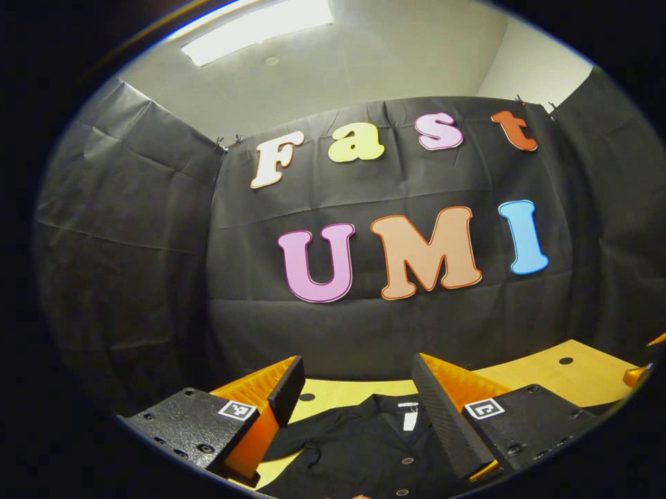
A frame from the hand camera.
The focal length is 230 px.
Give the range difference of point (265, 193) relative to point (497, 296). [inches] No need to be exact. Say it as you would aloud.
Seventeen inches
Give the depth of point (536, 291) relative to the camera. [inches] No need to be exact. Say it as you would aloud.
Twenty-three inches
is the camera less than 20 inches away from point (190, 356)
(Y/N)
N
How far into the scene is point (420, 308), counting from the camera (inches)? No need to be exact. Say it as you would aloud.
Thirty inches
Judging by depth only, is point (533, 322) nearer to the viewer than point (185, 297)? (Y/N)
Y
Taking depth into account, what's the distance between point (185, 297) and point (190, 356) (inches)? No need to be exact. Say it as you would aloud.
Thirteen inches
